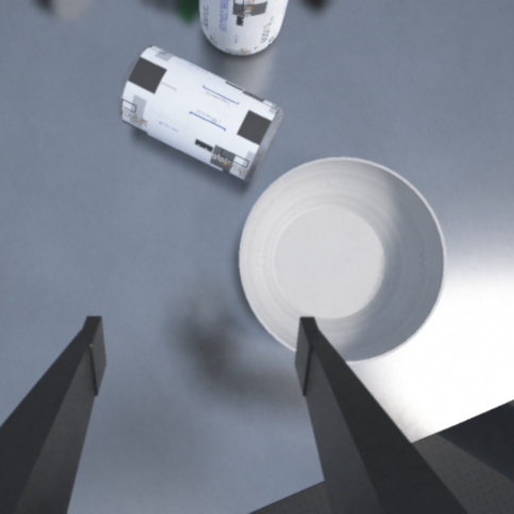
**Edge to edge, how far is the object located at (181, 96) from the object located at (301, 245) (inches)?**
0.7

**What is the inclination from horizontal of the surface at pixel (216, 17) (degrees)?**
90

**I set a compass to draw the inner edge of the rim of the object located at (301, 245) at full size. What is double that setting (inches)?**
6.2

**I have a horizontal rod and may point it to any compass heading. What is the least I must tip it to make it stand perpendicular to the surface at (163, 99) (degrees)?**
69

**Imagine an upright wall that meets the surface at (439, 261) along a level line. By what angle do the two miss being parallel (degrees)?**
13

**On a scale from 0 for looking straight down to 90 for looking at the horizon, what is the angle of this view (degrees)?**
7

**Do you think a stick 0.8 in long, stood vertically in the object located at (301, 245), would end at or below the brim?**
Yes

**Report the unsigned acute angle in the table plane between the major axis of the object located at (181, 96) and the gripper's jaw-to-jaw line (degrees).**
26

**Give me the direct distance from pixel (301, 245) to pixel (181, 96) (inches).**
6.3

